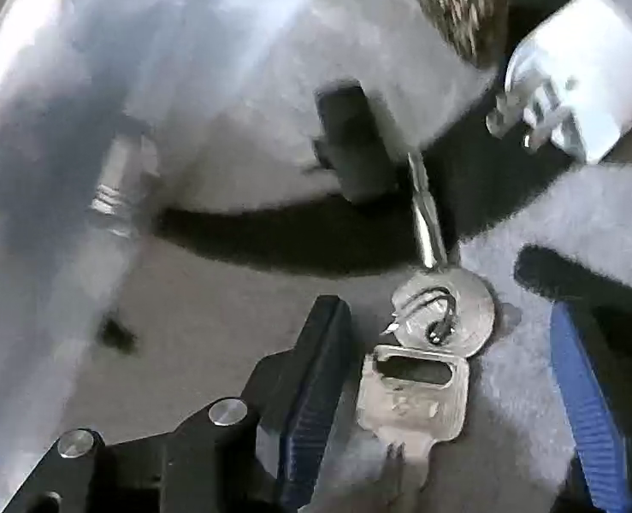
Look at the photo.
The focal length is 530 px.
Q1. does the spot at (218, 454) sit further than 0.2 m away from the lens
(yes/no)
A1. No

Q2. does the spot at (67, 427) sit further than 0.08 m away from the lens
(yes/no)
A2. Yes

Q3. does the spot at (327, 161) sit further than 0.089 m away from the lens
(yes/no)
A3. Yes

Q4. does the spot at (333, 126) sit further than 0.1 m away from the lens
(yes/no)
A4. Yes

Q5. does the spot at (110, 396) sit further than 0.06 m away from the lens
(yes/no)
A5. Yes

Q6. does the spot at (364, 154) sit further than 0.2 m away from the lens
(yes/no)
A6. No

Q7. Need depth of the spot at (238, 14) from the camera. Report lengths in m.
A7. Approximately 0.195 m

